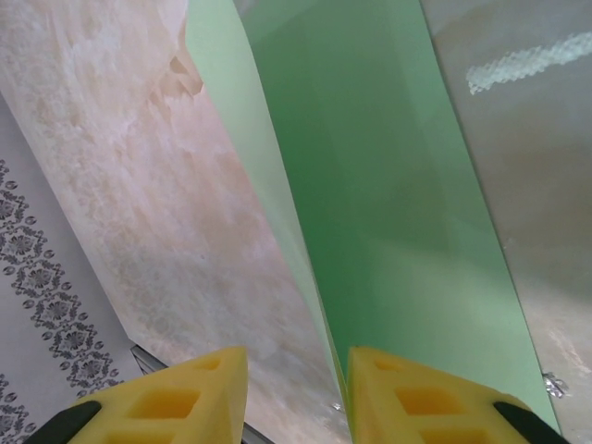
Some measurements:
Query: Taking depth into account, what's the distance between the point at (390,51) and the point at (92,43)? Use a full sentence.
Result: The 3D distance between the point at (390,51) and the point at (92,43) comes to 21.1 cm.
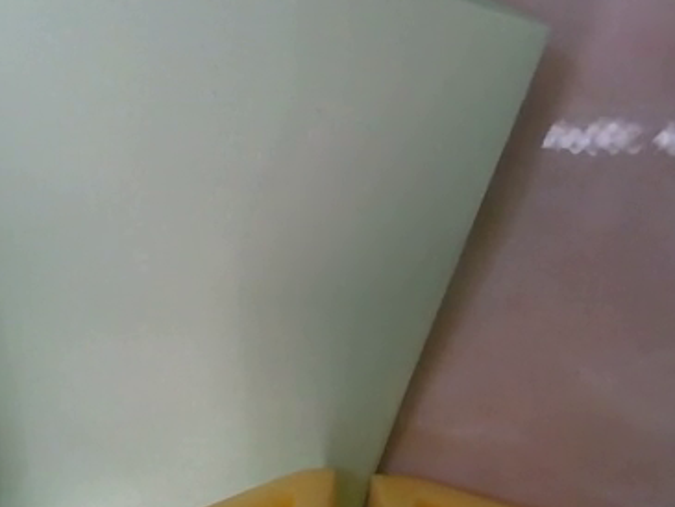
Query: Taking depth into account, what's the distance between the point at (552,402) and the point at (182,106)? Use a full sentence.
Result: The 3D distance between the point at (552,402) and the point at (182,106) comes to 5.1 cm.
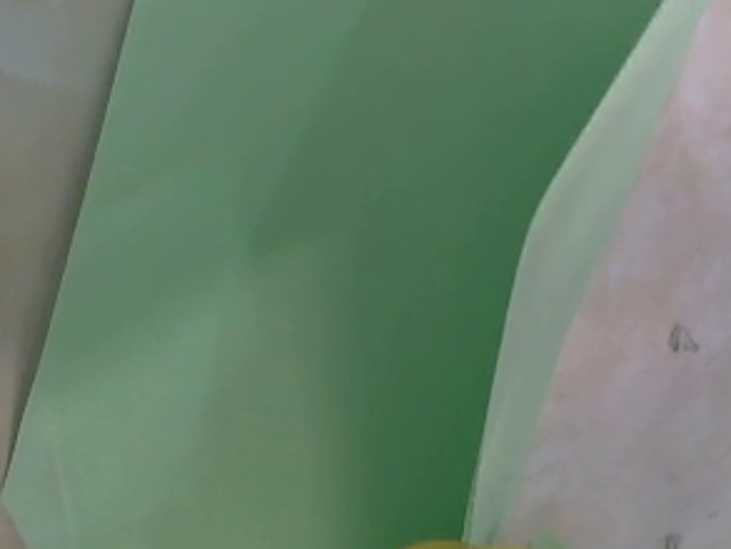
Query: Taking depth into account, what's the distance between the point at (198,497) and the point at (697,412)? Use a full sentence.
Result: The 3D distance between the point at (198,497) and the point at (697,412) comes to 12.2 cm.
